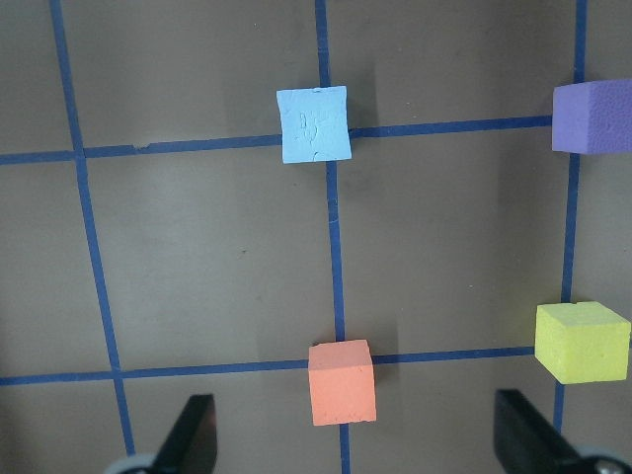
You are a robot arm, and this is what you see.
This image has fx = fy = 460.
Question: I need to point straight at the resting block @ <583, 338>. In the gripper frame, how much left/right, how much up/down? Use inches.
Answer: The gripper should go 9.1 inches right and 2.5 inches down.

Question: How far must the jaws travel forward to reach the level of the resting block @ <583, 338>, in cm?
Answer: Approx. 25.6 centimetres.

